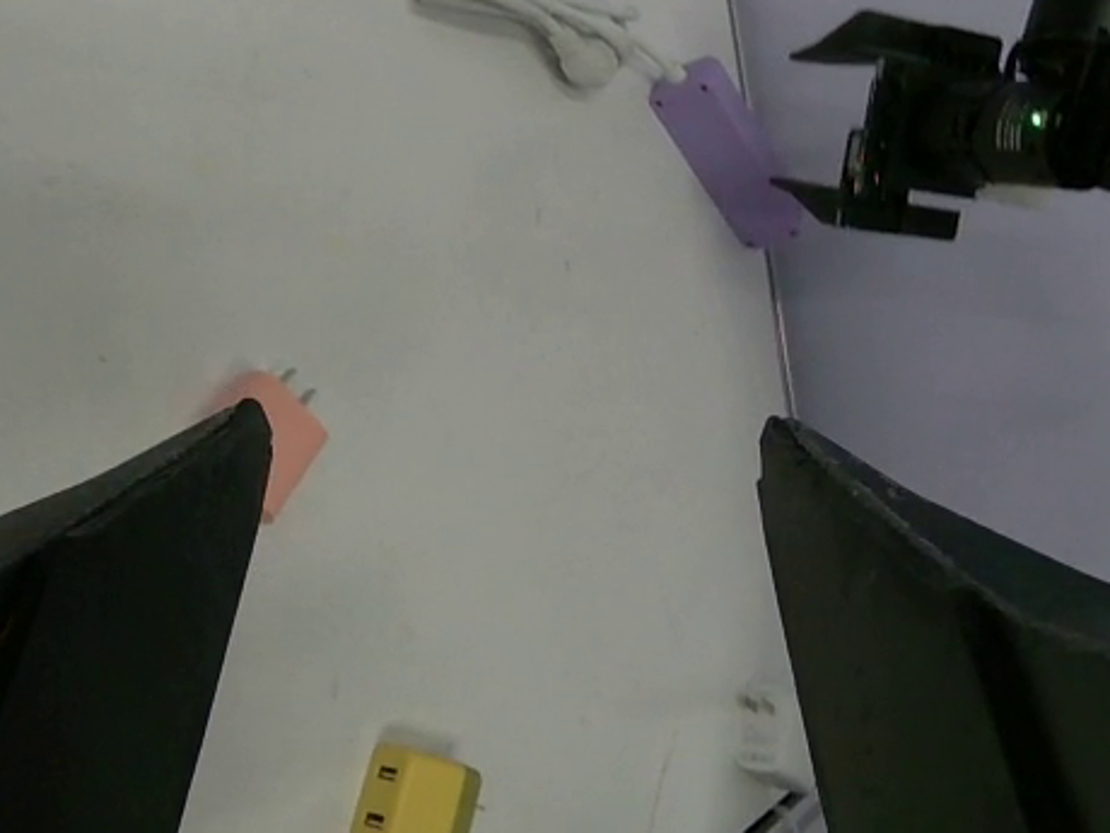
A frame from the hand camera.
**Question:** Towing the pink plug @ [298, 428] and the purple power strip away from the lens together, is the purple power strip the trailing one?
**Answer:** No.

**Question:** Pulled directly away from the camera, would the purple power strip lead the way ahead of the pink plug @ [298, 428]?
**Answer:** Yes.

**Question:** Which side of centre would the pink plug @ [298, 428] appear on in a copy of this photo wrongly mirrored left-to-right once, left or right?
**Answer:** Right.

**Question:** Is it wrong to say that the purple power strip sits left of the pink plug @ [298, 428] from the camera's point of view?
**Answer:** Yes.

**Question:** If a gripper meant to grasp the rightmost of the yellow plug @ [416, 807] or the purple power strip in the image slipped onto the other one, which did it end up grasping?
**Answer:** The yellow plug.

